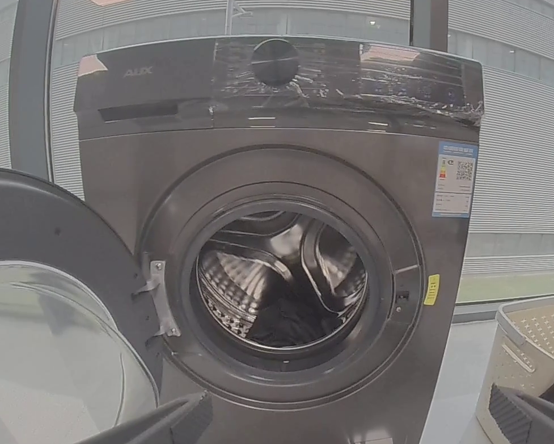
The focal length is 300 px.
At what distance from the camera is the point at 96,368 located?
0.307m

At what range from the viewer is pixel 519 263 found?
1060 mm

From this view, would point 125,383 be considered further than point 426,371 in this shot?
No

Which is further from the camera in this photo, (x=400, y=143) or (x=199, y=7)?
(x=199, y=7)

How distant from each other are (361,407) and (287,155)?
470 millimetres

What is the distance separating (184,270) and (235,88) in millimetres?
263

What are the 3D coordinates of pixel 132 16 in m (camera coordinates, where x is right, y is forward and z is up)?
(-0.564, 0.956, 0.756)

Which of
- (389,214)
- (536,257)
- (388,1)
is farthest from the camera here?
(536,257)

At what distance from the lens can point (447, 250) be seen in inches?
15.63

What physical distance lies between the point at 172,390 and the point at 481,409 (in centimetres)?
75.9

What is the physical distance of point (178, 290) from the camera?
1.472 feet

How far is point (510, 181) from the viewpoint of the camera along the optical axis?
973 millimetres

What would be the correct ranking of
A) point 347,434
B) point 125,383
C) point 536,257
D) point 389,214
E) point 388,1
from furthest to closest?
point 536,257 > point 388,1 > point 347,434 > point 389,214 > point 125,383

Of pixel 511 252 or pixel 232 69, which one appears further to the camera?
pixel 511 252

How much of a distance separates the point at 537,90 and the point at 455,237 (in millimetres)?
1097

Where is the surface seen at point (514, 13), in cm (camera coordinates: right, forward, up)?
(89.3, 80.1, 88.7)

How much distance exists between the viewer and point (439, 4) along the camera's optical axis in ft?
2.395

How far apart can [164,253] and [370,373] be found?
0.397m

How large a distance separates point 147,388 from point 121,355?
0.049 metres

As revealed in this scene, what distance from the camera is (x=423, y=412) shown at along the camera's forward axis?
481 millimetres

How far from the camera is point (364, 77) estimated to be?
1.141 feet

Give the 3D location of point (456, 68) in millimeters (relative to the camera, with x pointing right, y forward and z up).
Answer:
(238, 337, 221)

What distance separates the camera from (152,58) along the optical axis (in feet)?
1.205
